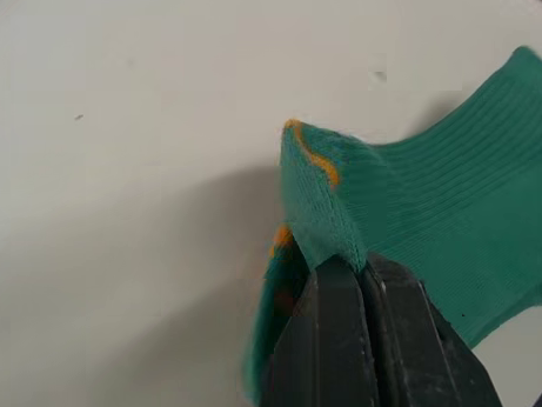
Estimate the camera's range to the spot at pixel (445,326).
Depth: 0.067 meters.
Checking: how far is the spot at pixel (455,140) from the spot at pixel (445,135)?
I get 0.005 meters.
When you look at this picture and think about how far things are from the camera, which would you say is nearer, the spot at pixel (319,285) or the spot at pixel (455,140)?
The closer one is the spot at pixel (319,285).
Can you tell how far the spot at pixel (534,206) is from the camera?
About 0.183 meters.
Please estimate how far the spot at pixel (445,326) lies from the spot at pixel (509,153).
Looks like 0.144 meters.
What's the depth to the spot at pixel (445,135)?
I'd estimate 0.185 meters.
